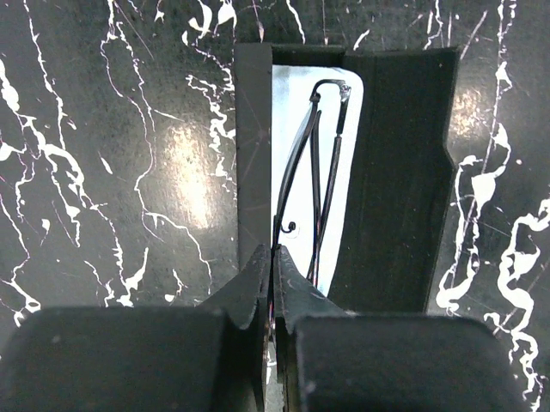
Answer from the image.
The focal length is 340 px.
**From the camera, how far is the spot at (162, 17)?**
6.6 in

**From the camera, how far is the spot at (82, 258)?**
8.6 in

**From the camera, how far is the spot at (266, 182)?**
6.5 in

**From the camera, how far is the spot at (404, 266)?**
7.3 in

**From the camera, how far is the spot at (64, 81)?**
7.1 in

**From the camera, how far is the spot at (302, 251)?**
8.0 in

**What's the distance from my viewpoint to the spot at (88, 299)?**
9.1 in

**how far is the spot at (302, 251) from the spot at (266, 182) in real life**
2.3 in

